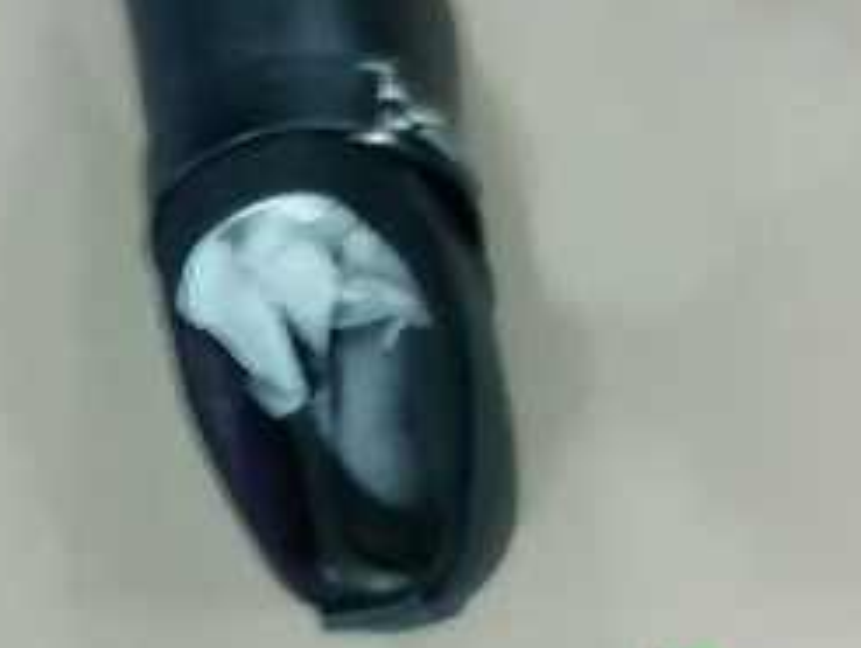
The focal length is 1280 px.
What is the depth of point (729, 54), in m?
0.349
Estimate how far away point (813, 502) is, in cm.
35.8
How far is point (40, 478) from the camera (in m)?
0.408
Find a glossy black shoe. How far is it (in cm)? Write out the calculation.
Position in the image: (295, 131)
Edge pixels: (144, 179), (448, 131)
Size in the image = sqrt((448 - 144)**2 + (179 - 131)**2) = 308 px
Real size ~ 7.5 cm
Distance = focal length * real size / size in the image = 1280 * 7.5 / 308 = 31.2 cm
